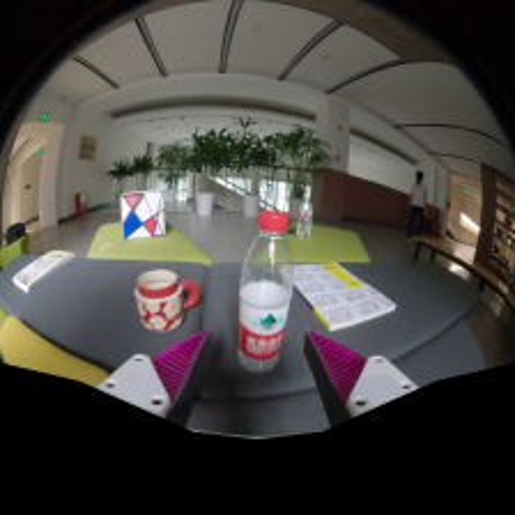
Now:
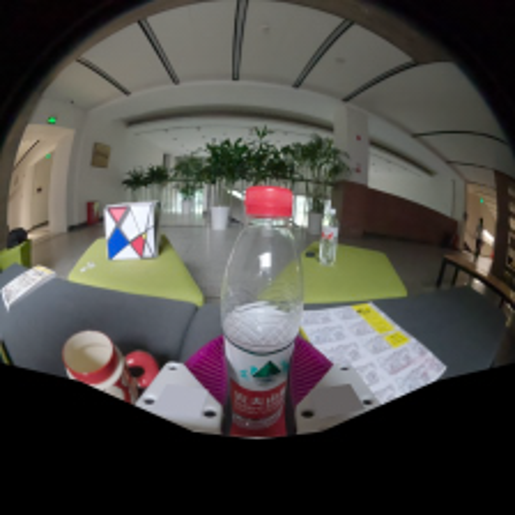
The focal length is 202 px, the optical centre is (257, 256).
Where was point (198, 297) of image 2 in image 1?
[208, 260]
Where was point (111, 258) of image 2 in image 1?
[126, 238]
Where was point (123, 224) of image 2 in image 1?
[137, 208]
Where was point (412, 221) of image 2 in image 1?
[392, 207]
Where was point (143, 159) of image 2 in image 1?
[128, 150]
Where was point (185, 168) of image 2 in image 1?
[169, 157]
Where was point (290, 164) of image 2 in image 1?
[272, 152]
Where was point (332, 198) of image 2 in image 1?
[312, 185]
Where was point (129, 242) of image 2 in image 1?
[143, 223]
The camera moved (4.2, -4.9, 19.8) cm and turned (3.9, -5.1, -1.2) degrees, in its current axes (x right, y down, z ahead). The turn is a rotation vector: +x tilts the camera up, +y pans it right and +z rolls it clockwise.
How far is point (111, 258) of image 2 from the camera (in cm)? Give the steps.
Same point in image 1: (126, 238)
Lens distortion: too large to triangulate
Depth ≈ 63.0 cm
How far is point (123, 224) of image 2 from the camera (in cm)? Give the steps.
Same point in image 1: (137, 208)
Lens distortion: too large to triangulate
Depth ≈ 62.1 cm
